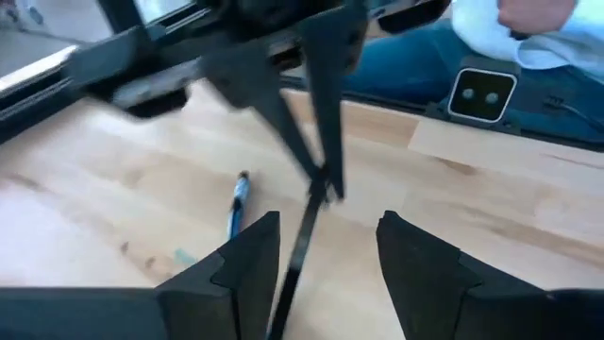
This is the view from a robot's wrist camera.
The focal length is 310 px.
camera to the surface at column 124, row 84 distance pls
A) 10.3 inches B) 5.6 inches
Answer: B) 5.6 inches
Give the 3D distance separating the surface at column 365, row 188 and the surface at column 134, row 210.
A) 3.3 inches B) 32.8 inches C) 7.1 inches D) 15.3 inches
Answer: C) 7.1 inches
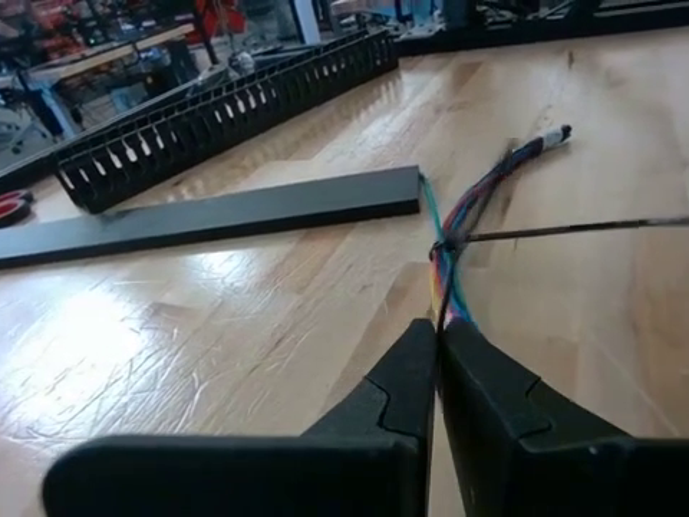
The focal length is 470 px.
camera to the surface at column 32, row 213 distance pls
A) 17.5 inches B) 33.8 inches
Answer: A) 17.5 inches
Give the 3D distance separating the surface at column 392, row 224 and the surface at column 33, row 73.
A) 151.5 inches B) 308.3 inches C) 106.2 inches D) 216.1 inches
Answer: A) 151.5 inches
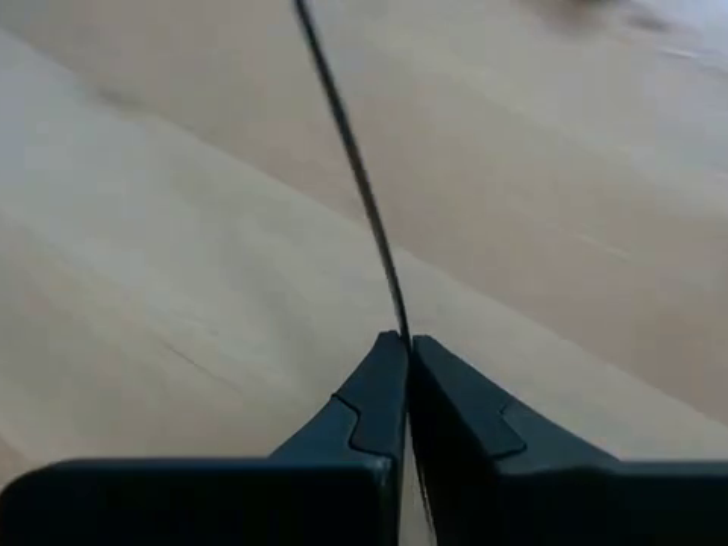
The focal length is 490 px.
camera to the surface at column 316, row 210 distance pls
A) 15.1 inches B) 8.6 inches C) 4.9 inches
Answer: C) 4.9 inches
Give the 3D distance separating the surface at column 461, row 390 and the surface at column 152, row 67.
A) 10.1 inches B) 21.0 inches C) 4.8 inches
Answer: C) 4.8 inches
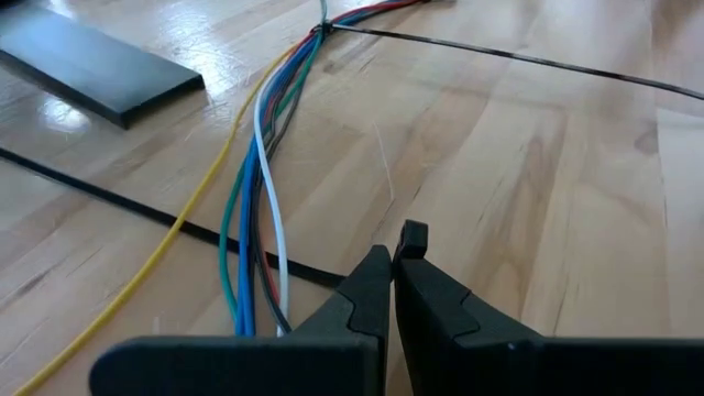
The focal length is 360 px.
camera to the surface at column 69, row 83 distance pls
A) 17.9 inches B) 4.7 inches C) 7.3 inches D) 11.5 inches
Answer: C) 7.3 inches
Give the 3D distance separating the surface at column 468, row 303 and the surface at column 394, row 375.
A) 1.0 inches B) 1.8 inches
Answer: B) 1.8 inches
